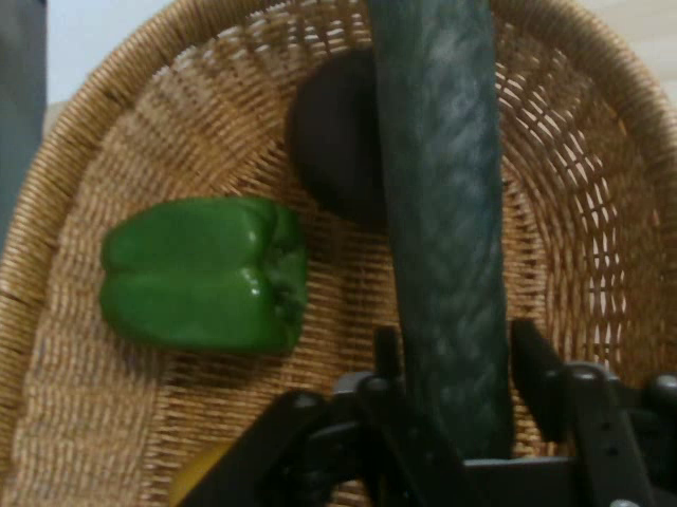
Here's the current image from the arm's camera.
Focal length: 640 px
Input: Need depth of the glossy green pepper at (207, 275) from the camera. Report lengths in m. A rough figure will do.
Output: 0.25 m
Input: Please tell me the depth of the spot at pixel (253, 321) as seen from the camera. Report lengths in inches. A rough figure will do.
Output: 10 in
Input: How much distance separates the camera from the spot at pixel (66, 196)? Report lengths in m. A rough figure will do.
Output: 0.29 m
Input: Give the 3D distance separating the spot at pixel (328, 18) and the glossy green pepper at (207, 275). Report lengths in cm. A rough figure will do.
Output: 13 cm
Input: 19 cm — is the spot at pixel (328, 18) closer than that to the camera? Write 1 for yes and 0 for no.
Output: 0
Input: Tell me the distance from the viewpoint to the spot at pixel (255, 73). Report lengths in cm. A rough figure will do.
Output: 30 cm
